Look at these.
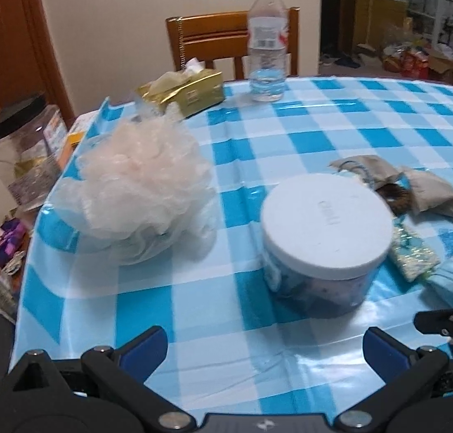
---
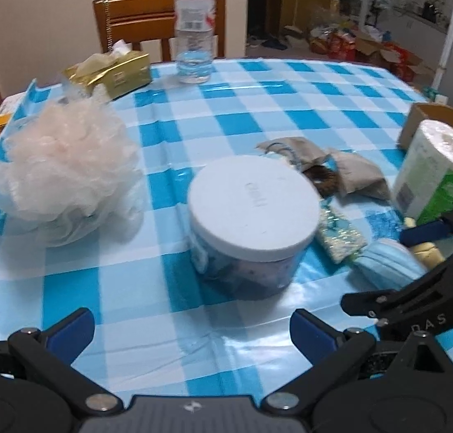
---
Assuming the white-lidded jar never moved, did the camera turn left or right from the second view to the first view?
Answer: Left.
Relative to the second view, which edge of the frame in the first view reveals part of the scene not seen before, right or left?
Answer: Left.
